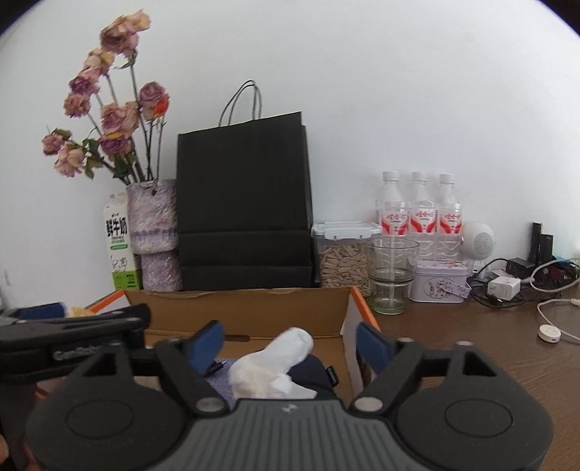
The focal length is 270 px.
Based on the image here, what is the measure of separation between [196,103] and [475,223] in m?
0.669

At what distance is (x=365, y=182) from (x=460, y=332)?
339 millimetres

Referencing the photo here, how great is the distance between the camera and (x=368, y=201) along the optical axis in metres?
0.523

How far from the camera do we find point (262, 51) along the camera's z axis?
1.539 ft

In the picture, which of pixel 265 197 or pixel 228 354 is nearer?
pixel 228 354

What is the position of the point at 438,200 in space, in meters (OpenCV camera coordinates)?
(0.294, -0.123, 0.474)

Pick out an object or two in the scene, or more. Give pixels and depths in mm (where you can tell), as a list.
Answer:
- dark pouch (317, 370): 228 mm
- glass (392, 275)
- tin (440, 283): 405 mm
- box (254, 308): 333 mm
- seed jar (344, 257): 449 mm
- crumpled white tissue (276, 359)

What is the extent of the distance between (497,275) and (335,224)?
386 mm

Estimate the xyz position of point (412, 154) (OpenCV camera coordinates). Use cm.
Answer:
(24.9, -22.1, 48.4)

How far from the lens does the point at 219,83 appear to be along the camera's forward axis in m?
0.501

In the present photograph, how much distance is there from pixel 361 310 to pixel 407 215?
0.294 m

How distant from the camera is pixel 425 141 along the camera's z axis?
18.61 inches

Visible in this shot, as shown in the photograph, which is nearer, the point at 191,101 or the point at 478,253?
the point at 478,253

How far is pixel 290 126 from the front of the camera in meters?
0.404

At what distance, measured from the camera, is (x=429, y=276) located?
1.346 feet

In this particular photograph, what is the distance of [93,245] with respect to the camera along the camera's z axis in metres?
0.656

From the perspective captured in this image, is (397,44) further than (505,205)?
No

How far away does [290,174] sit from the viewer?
1.389 feet
